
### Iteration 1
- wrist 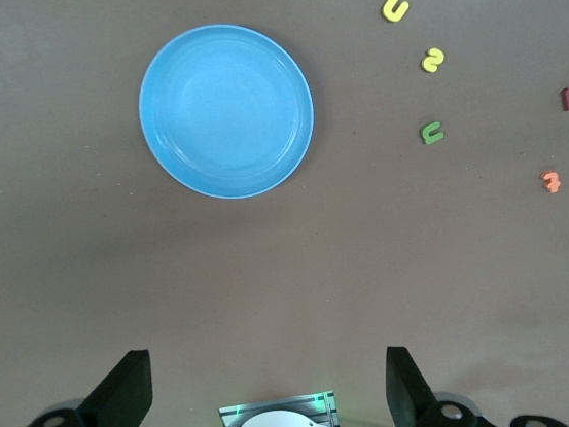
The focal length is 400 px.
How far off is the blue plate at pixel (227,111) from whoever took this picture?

18.6 inches


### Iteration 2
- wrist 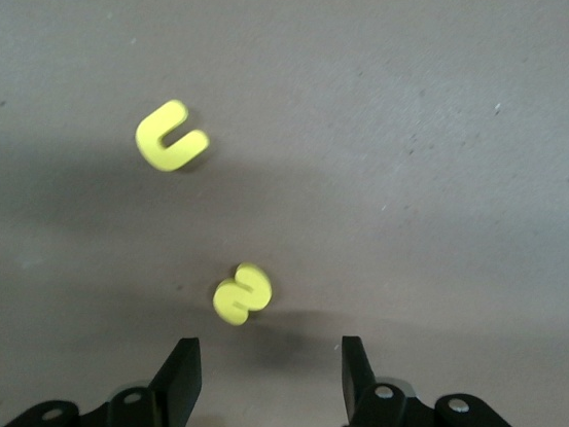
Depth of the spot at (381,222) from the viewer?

7.2 inches

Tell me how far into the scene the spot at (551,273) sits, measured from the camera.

7.6 inches

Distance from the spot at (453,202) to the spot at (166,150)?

5.1 inches


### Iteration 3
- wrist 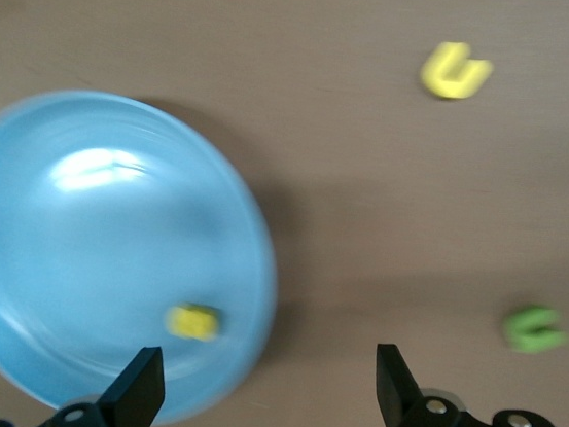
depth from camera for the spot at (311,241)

9.2 inches

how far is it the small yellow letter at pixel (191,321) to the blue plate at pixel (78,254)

3.3 inches

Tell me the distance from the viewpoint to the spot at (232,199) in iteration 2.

7.0 inches

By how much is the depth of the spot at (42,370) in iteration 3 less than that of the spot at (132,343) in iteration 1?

14.1 inches

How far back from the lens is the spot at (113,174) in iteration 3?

9.3 inches

